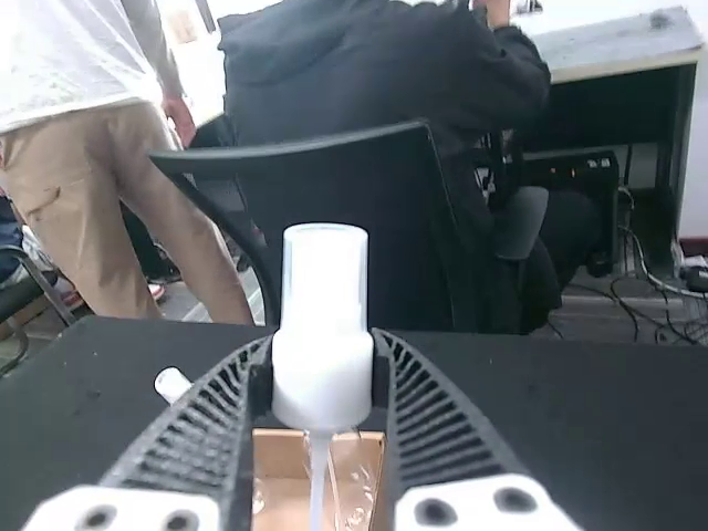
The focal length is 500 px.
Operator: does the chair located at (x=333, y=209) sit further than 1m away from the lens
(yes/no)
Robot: no
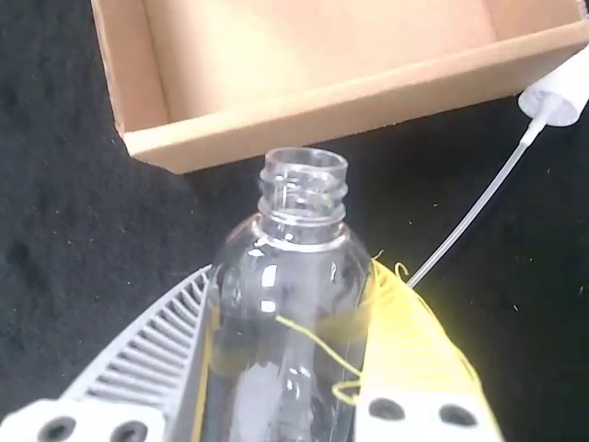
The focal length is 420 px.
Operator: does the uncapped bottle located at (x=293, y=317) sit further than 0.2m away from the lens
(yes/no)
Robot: no
